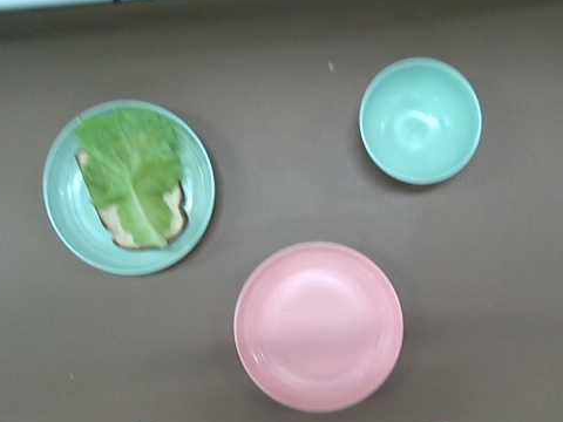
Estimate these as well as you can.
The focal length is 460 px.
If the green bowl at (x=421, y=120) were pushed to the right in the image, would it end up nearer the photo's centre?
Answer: no
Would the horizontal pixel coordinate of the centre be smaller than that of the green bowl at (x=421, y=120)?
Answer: yes
